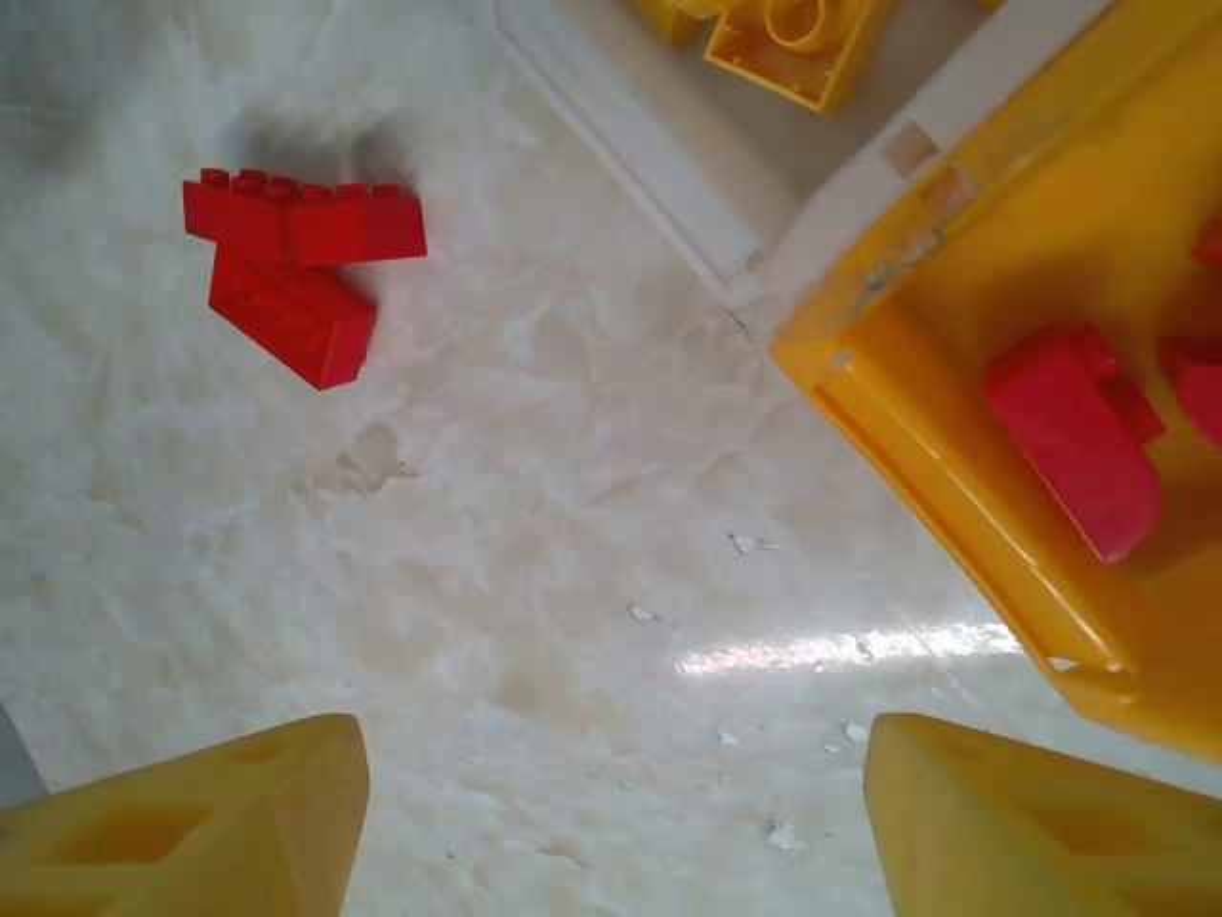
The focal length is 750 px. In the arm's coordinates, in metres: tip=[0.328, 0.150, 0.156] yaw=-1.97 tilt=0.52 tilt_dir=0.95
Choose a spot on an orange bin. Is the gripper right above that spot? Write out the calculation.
Orange bin: at (917, 411)
Spot straight below the gripper: (862, 439)
Error right in the picture ≈ 0.018 m
Error up in the picture ≈ 0.021 m
Picture right, in the arm's axes = (cos(yaw), sin(yaw)) = (cos(-1.97), sin(-1.97)) = (-0.389, -0.921)
Picture up, in the arm's axes = (-sin(yaw), cos(yaw)) = (0.921, -0.389)
Move = error right · picture right + error up · picture up = 0.018 · (-0.389, -0.921) + 0.021 · (0.921, -0.389) = (0.012, -0.025) m
Goal = tip + move = (0.328, 0.150) + (0.012, -0.025) = (0.340, 0.125) m
Length of the move = √(0.012² + (-0.025)²) = 0.028 m
Lined up (within 0.02 m)? 0.028 ≥ 0.02, so no
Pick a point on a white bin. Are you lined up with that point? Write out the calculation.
White bin: at (650, 144)
Spot straight below the gripper: (862, 439)
Error right in the picture ≈ -0.047 m
Error up in the picture ≈ 0.077 m
Picture right, in the arm's axes = (cos(yaw), sin(yaw)) = (cos(-1.97), sin(-1.97)) = (-0.389, -0.921)
Picture up, in the arm's axes = (-sin(yaw), cos(yaw)) = (0.921, -0.389)
Move = error right · picture right + error up · picture up = -0.047 · (-0.389, -0.921) + 0.077 · (0.921, -0.389) = (0.089, 0.013) m
Goal = tip + move = (0.328, 0.150) + (0.089, 0.013) = (0.417, 0.163) m
Length of the move = √(0.089² + 0.013²) = 0.090 m
Lined up (within 0.02 m)? 0.090 ≥ 0.02, so no
